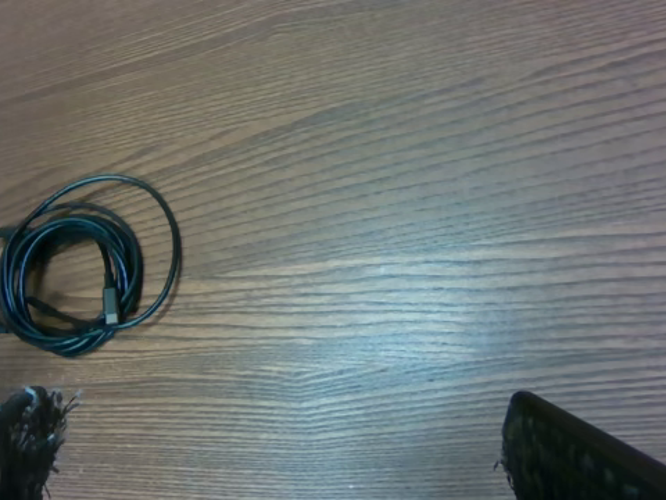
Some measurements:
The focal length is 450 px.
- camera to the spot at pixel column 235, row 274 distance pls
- 12.7 in.
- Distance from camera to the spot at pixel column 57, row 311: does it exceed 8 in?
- Yes.
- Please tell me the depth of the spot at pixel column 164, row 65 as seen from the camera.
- 15.4 in.
